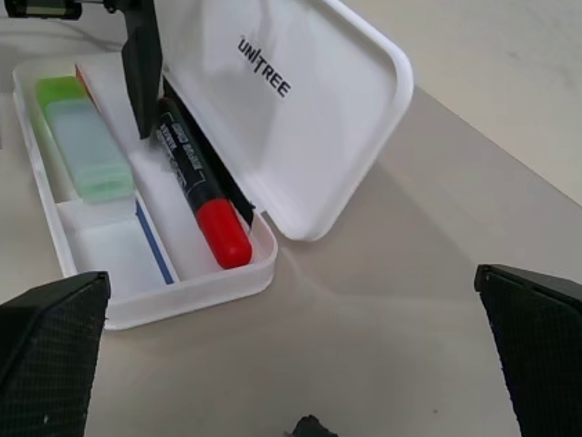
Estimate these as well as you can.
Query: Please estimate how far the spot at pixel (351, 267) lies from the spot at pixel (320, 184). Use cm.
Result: 4.7cm.
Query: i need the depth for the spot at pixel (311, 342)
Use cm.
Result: 21.4cm.
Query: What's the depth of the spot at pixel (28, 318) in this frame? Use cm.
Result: 6.9cm.
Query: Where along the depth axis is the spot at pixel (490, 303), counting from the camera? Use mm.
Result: 100mm.
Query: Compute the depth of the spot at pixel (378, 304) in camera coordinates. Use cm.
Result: 23.5cm.
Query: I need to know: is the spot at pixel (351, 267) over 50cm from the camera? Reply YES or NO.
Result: NO.
